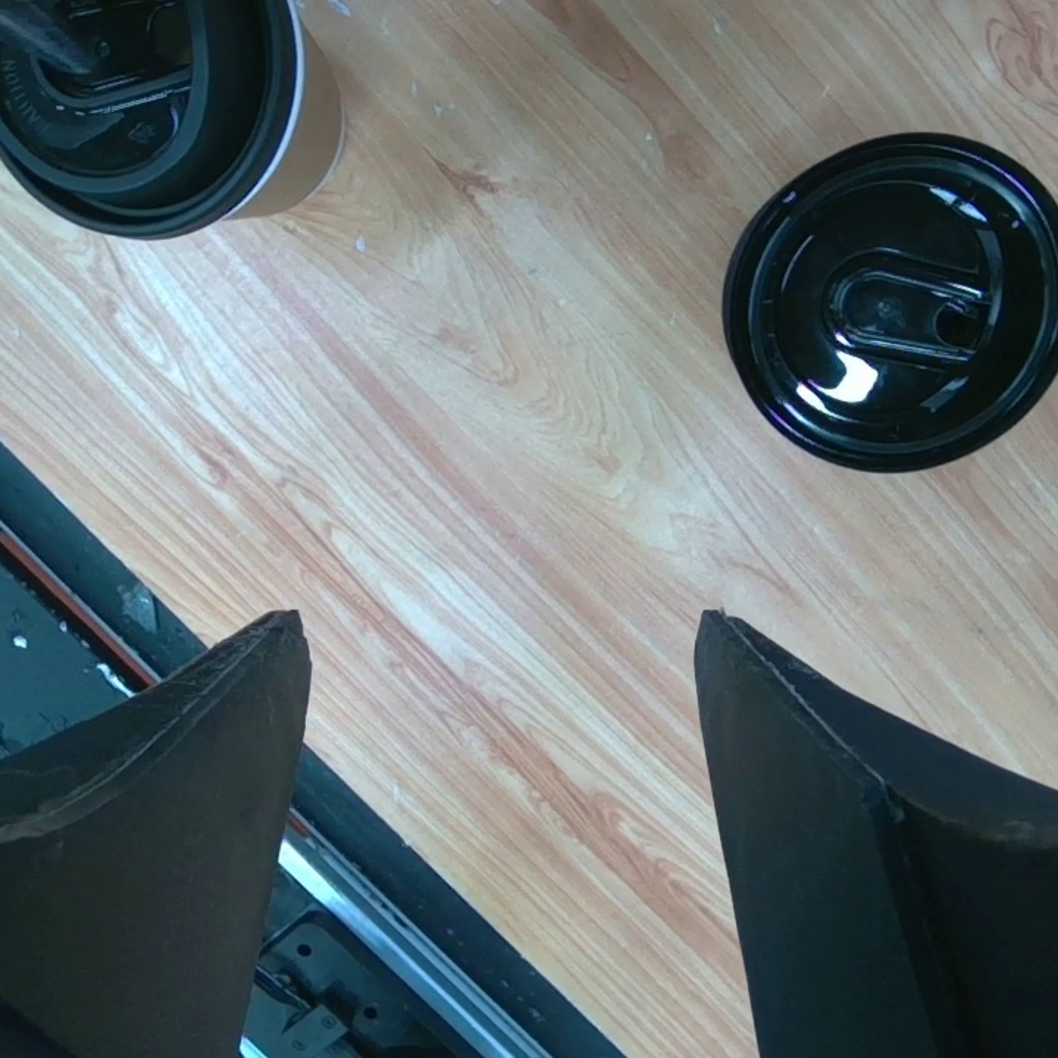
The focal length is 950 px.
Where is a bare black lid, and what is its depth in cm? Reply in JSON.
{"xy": [901, 303], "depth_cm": 26.7}
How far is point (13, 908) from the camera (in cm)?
6.2
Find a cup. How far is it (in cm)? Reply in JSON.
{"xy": [153, 100], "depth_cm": 23.4}
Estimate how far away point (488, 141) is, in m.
0.329
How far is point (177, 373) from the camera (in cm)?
36.2
